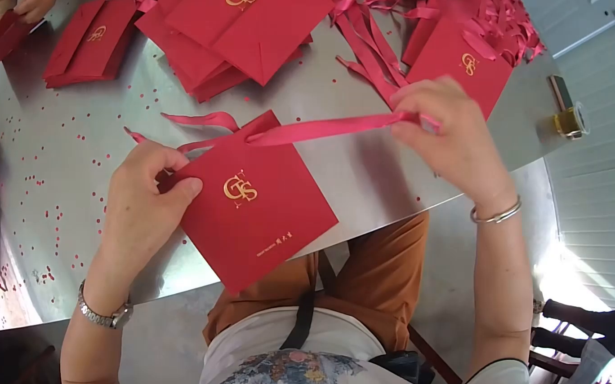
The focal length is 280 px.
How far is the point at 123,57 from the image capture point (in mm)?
280

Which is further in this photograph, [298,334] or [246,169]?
[298,334]

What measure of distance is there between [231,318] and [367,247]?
0.934 ft

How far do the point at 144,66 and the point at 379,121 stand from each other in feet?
0.998

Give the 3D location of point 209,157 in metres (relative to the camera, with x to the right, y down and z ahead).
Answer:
(-0.094, -0.034, 0.253)

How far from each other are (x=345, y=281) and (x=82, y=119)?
0.513 metres

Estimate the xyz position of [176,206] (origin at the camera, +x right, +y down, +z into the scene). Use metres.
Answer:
(-0.113, 0.012, 0.218)

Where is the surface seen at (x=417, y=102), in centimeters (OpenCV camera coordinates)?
(9.5, -7.8, 21.7)

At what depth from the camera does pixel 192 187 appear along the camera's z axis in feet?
0.799

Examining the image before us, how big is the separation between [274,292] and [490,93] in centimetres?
46.6

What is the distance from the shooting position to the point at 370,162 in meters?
0.423

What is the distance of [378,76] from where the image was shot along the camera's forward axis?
32.7cm

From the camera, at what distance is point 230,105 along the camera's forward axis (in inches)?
13.15

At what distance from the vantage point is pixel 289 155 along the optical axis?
275 mm

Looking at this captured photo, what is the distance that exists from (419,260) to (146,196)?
486 millimetres

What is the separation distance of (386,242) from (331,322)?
0.203 metres

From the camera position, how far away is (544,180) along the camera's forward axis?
57.24 inches

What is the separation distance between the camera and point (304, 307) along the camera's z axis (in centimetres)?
39.4

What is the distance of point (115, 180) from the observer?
0.186m
